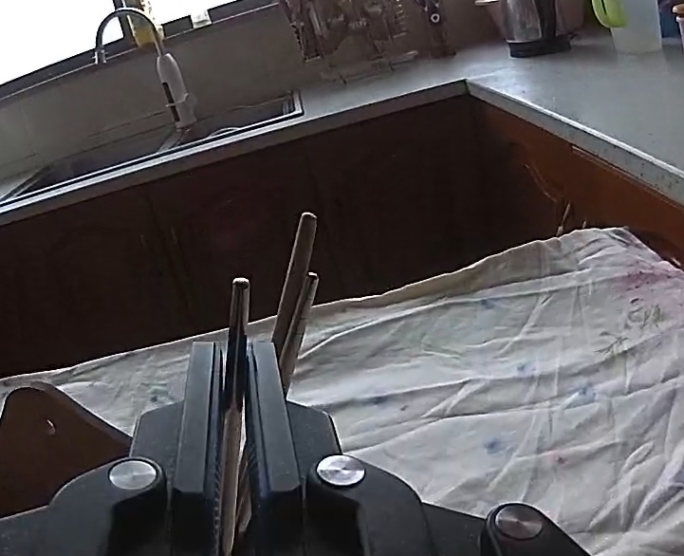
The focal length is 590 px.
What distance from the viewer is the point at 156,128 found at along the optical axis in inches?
63.97

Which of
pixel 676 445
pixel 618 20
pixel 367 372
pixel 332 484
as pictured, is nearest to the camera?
pixel 332 484

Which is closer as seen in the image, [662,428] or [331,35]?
[662,428]

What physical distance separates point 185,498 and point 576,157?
781 mm

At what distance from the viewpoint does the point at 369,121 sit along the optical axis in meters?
1.160

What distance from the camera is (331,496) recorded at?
0.076m

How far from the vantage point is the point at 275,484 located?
0.078 meters

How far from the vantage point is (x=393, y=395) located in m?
0.423

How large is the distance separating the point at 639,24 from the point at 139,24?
4.347 feet

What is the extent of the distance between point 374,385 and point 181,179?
0.869 m

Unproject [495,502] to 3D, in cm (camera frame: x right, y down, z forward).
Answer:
(9.2, 12.9, 31.3)

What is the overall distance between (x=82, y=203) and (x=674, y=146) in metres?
1.118

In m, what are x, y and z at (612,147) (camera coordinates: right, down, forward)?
(0.320, -0.139, 0.618)

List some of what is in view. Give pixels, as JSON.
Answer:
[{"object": "thin metal utensil", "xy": [237, 317]}]

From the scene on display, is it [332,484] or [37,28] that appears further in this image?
[37,28]

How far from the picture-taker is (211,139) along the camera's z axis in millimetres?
1208

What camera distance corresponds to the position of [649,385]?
351mm

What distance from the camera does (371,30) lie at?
1.447m
